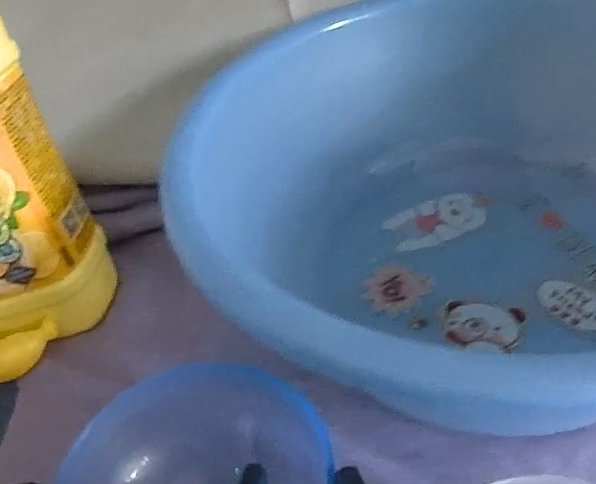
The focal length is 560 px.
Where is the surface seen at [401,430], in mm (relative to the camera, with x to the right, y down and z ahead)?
(42, 74, 210)

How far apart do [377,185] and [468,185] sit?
54 mm

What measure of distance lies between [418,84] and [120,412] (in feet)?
0.797

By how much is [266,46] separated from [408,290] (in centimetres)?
14.7

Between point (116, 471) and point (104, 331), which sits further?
point (104, 331)

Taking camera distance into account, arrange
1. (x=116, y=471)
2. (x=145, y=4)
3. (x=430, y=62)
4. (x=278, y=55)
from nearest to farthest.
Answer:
(x=116, y=471) → (x=278, y=55) → (x=430, y=62) → (x=145, y=4)

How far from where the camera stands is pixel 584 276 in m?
0.248

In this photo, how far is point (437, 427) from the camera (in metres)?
0.207

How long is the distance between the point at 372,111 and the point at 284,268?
0.118m

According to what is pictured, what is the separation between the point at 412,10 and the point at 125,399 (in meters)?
0.254

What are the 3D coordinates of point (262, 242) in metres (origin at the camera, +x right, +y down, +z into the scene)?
(-0.015, 0.000, 0.242)

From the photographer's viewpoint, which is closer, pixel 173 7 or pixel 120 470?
pixel 120 470

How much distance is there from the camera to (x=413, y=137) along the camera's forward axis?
32.8 centimetres

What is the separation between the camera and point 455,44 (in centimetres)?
30.0

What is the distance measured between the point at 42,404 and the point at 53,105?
0.212 metres

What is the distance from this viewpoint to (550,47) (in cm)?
28.1

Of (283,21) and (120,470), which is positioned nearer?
(120,470)

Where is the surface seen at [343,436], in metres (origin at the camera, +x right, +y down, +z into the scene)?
(0.019, 0.078, 0.213)

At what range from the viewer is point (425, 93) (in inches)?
12.44

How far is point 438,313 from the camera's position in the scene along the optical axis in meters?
0.249

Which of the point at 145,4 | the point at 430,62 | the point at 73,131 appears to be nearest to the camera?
the point at 430,62

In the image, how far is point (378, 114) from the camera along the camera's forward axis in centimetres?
31.7

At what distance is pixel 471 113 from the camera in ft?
1.051
